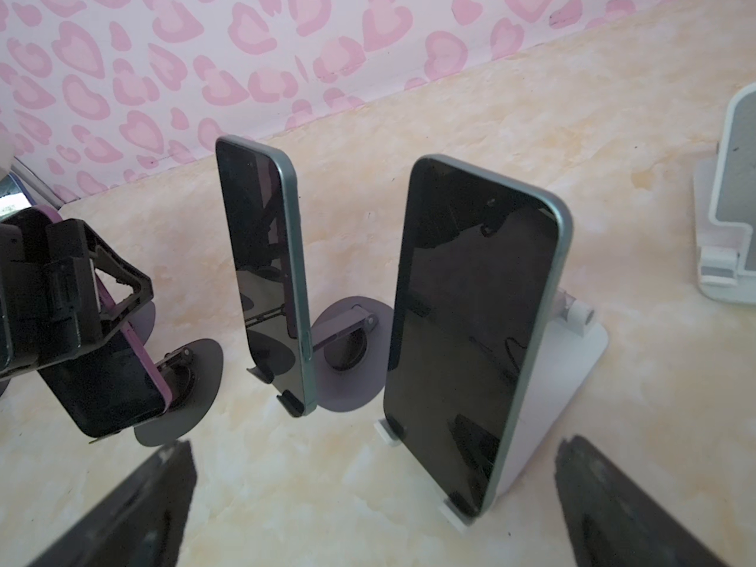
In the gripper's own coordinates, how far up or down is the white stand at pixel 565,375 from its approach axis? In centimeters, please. down 7.6 cm
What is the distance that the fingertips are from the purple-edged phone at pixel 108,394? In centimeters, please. 25.1 cm
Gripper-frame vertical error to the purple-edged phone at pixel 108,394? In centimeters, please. down 12.2 cm
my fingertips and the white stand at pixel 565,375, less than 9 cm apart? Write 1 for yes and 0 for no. 0
